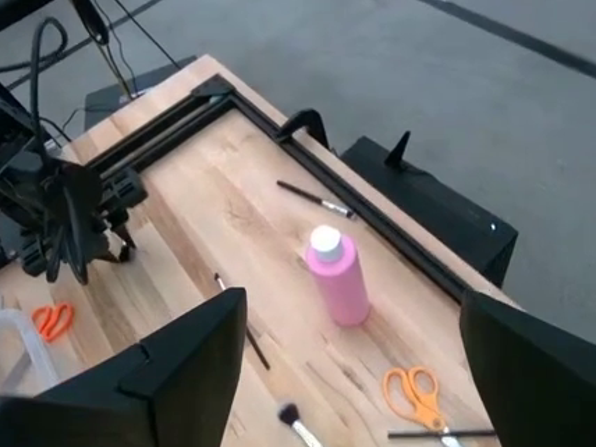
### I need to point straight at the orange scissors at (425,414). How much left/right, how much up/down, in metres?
Go 0.105m to the right and 0.284m down.

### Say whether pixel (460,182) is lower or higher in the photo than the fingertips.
Pixel (460,182) is higher in the photo.

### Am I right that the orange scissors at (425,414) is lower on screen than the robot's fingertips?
Yes.

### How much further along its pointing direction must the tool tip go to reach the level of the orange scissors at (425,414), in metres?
0.272m ahead.

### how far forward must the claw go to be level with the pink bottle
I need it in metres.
Close to 0.283m.

